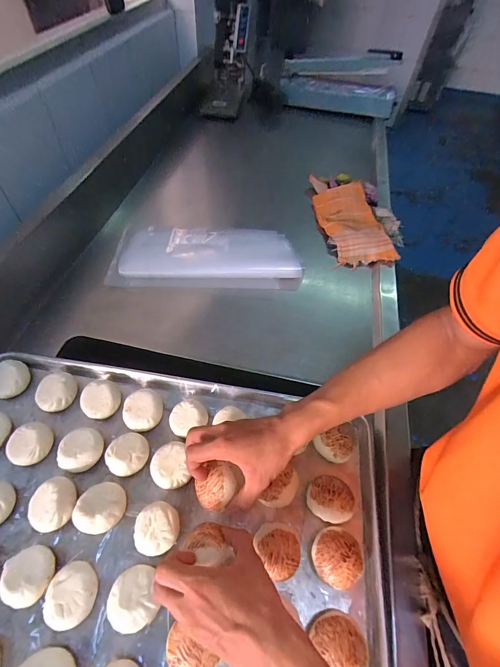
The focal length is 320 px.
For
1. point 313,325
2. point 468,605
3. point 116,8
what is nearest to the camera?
point 468,605

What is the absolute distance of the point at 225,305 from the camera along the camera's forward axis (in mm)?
639

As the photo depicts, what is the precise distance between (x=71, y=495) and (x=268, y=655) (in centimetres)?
29.1

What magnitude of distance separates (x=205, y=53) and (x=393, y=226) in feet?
3.256

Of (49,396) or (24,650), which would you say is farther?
(49,396)

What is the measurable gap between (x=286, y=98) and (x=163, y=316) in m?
1.265

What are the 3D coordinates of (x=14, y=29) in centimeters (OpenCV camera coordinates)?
(-66.4, -85.7, 91.3)

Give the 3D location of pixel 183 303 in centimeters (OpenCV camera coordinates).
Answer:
(-13.1, -5.9, 63.9)

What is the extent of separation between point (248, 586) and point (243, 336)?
38.0cm

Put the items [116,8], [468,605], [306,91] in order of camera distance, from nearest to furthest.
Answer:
[468,605] < [116,8] < [306,91]

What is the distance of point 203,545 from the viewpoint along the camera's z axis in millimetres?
347

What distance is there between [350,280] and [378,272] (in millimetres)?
69

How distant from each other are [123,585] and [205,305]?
17.22 inches

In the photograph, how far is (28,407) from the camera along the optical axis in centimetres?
49.9

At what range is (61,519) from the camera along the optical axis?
0.388 meters

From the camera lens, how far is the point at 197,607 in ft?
0.928

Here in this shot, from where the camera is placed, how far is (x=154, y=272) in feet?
2.195

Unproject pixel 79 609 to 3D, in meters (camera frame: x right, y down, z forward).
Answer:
(-0.182, 0.296, 0.346)

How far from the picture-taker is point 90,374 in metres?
0.522

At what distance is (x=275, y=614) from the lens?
0.279 metres

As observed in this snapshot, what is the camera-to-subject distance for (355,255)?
2.471ft

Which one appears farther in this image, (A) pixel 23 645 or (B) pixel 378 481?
(B) pixel 378 481

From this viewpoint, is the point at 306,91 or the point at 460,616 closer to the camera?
the point at 460,616
